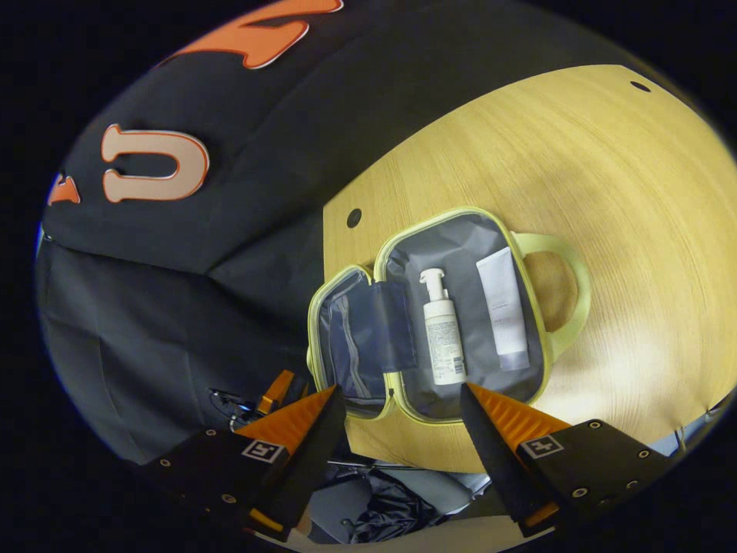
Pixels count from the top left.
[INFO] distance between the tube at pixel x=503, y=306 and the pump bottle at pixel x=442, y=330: 8.6 cm
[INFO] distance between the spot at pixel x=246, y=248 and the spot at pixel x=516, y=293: 67.2 cm
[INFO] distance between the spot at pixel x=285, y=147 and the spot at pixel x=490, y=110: 40.5 cm
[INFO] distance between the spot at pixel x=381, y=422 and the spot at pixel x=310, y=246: 57.7 cm
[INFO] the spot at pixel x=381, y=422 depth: 40.4 cm
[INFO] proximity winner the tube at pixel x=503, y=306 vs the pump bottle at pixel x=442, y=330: the tube
